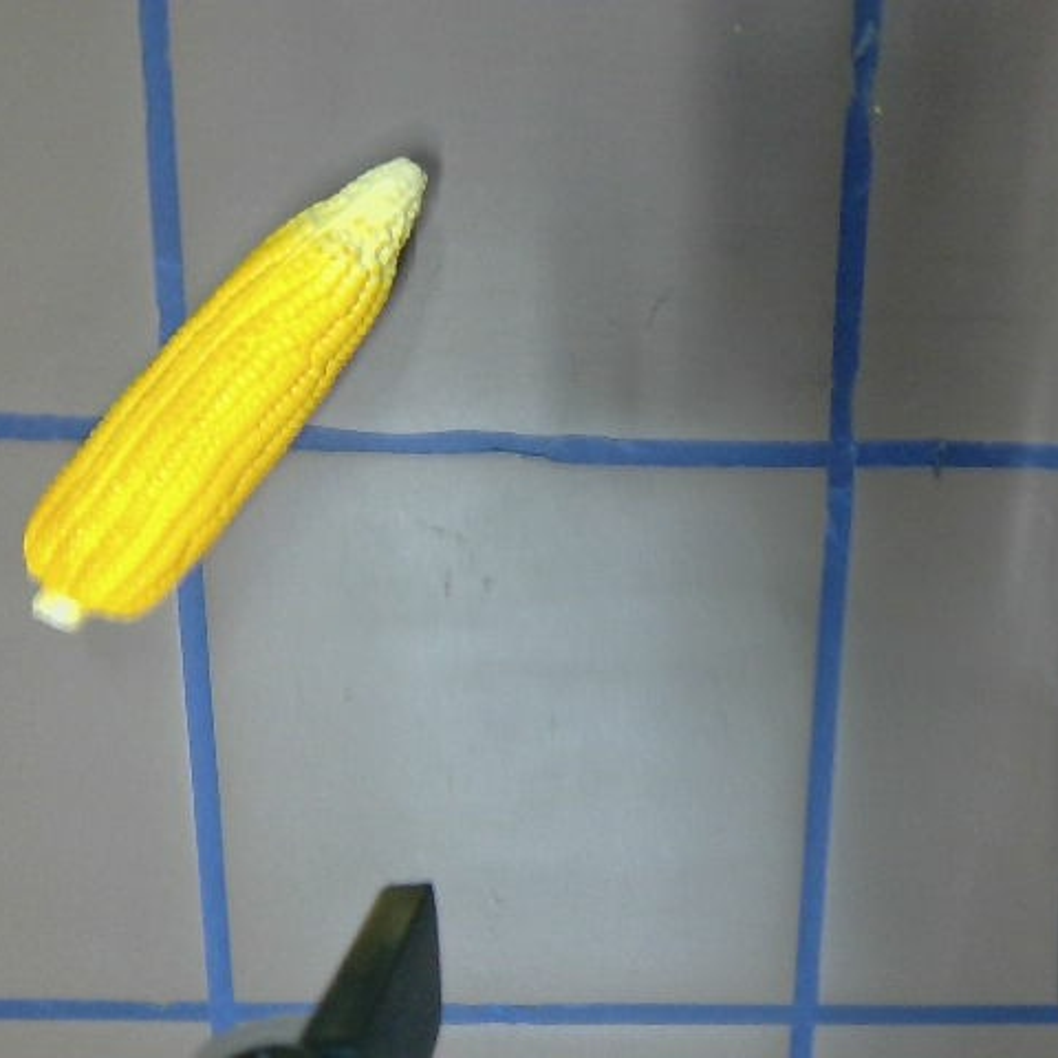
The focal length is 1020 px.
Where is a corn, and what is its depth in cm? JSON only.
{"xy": [179, 452], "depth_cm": 32.2}
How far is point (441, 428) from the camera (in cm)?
36.5
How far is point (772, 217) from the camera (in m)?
0.353
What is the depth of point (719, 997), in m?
0.419
